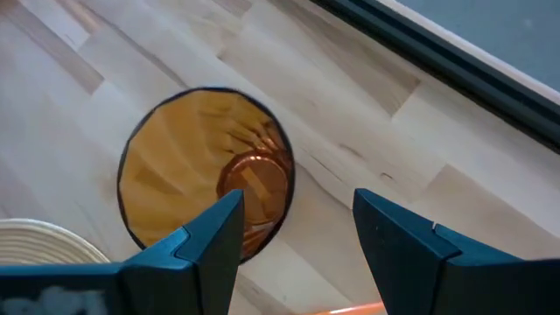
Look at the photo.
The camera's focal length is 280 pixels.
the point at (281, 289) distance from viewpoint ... 22.4 centimeters.
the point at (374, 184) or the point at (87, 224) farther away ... The point at (87, 224).
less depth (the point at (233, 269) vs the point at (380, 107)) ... The point at (233, 269).
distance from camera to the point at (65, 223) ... 26.7 centimeters.
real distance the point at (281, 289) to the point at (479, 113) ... 20.9 centimeters.
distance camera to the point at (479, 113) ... 22.3 centimeters.
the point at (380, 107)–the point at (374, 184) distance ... 6.4 centimeters.
